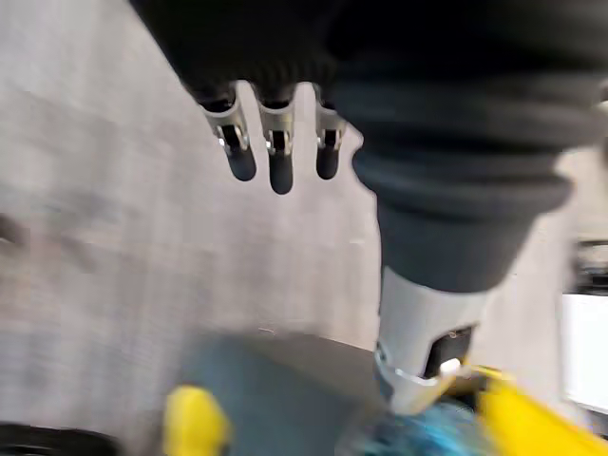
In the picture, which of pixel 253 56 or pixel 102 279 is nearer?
pixel 253 56

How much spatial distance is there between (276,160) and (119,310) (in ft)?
1.372

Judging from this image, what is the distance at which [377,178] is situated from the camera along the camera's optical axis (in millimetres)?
60

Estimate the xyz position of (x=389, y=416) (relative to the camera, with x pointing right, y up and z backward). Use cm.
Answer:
(5.8, -13.7, -21.7)

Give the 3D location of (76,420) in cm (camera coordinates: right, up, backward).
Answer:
(-33.4, -26.1, -39.6)

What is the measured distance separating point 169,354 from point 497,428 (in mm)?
478

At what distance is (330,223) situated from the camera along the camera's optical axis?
72.3 cm

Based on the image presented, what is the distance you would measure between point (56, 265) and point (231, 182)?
291mm

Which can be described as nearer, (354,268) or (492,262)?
(492,262)

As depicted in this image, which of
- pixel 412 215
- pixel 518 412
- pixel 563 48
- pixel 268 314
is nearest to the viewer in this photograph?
pixel 563 48

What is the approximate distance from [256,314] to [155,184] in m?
0.303

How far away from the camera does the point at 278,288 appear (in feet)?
2.021

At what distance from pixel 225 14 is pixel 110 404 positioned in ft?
1.806

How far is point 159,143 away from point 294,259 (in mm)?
341

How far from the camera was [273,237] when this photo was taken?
610 millimetres

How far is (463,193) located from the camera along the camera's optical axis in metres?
0.053

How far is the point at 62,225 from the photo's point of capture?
1.290 ft

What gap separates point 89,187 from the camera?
1.352 ft

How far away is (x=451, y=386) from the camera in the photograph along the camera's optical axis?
1.085 feet

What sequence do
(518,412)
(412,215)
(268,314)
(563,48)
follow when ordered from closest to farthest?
(563,48) < (412,215) < (518,412) < (268,314)

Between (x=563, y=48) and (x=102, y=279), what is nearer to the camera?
(x=563, y=48)

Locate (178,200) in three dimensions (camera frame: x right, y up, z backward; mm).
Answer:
(-231, 59, -488)

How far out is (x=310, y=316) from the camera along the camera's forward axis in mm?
669
